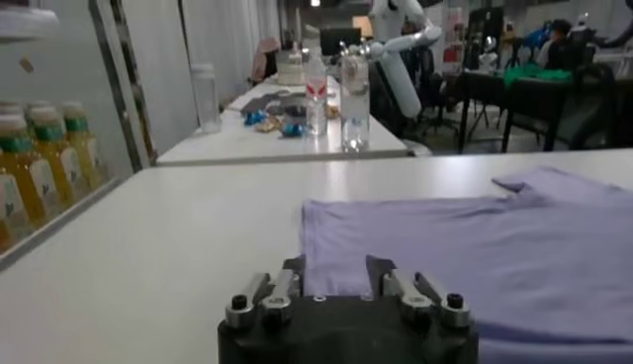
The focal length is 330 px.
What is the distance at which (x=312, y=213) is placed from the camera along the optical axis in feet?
1.58

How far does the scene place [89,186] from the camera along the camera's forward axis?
74.9 centimetres

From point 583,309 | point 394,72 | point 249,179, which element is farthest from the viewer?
point 394,72

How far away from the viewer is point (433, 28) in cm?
192.3

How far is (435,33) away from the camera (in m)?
1.91

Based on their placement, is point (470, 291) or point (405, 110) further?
point (405, 110)

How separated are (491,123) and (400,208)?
396.0 centimetres

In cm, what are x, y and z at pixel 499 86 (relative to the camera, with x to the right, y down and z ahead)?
(130.7, -71.5, 233.8)

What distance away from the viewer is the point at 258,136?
0.94m

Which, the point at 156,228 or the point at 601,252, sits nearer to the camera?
the point at 601,252

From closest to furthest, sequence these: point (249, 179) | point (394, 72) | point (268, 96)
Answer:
point (249, 179)
point (268, 96)
point (394, 72)

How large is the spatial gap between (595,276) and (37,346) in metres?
0.54

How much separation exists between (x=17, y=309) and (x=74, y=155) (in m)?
0.47

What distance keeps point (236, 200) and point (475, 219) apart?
37.3 centimetres

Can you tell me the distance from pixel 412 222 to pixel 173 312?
309 millimetres

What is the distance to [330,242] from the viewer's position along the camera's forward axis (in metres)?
0.41

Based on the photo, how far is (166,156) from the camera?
2.637ft

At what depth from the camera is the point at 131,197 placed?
23.05 inches

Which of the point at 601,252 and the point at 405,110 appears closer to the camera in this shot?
the point at 601,252

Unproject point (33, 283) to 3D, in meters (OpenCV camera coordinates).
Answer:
(-0.333, 0.114, 0.373)

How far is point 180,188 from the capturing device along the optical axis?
0.62 metres

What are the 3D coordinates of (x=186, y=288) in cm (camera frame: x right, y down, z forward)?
(-14.7, 11.3, 35.5)

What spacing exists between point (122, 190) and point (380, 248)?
1.666 ft
